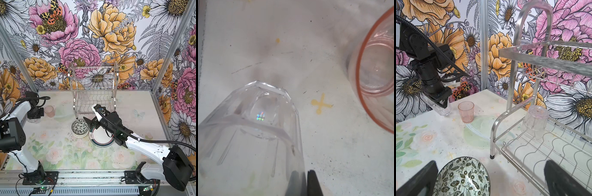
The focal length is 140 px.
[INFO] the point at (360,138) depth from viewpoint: 166 mm.
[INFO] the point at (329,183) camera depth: 184 mm.
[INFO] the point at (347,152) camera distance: 172 mm.
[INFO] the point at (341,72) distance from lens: 155 mm.
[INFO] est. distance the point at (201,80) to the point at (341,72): 168 mm.
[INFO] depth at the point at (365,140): 165 mm.
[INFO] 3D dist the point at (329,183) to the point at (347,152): 47 mm.
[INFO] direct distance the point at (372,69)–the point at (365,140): 76 mm.
